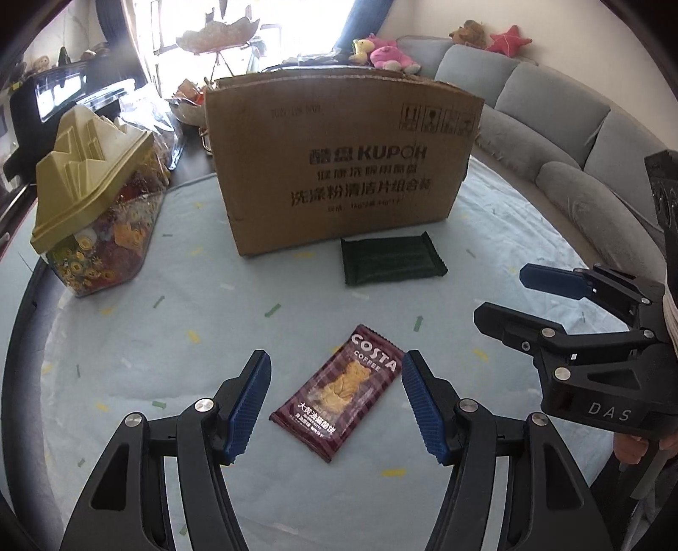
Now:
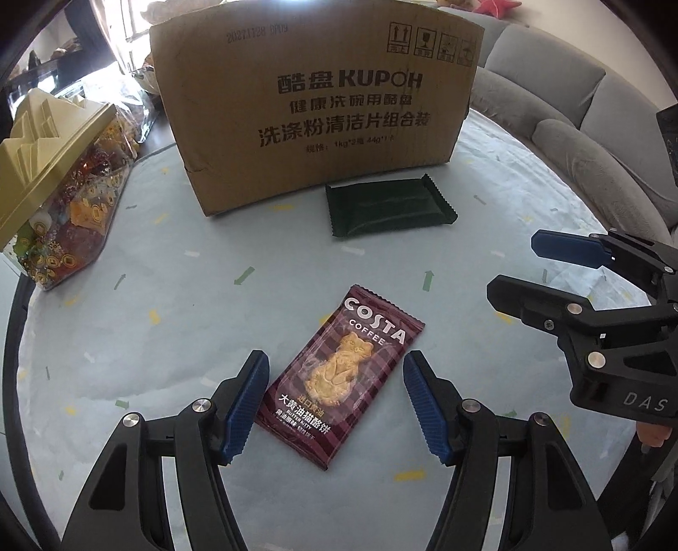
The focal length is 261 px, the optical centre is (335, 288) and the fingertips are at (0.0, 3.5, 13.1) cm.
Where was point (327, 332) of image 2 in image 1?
[337, 359]
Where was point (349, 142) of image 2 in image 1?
[363, 204]
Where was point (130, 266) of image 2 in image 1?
[169, 290]
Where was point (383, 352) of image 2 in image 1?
[378, 376]
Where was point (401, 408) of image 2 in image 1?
[391, 419]
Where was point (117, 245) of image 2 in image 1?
[155, 269]
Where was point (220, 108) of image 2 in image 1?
[262, 172]
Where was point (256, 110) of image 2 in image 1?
[290, 176]
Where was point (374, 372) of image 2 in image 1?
[370, 391]
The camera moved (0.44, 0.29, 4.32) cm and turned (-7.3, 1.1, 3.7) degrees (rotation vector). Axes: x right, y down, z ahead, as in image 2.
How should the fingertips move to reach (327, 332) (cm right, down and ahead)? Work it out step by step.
Match in image 1: (337, 359)
Lens distortion: small
Corrected for the turn = (337, 359) rotated by (7.3, -1.1, -3.7) degrees = (335, 324)
Shift in x = 335 - 327 = 8 px, too small to triangulate
Depth ≈ 12.9 cm
Right of the camera = (x - centre x) * depth / focal length = (327 - 335) * 12.9 / 261 = -0.4 cm
Down from the camera = (y - centre y) * depth / focal length = (332 - 288) * 12.9 / 261 = 2.2 cm
From the fingertips = (right, down, depth) - fingertips = (-0.4, 2.2, 12.9) - (0.0, 3.5, 13.1) = (-0.4, -1.3, -0.2) cm
Between the fingers? maybe
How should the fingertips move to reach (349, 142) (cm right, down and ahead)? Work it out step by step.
Match in image 1: (363, 204)
Lens distortion: too large to triangulate
Depth ≈ 16.9 cm
Right of the camera ≈ 1.0 cm
Down from the camera ≈ -10.7 cm
From the fingertips = (right, down, depth) - fingertips = (1.0, -10.7, 16.9) - (0.0, 3.5, 13.1) = (1.0, -14.2, 3.8) cm
Between the fingers? no
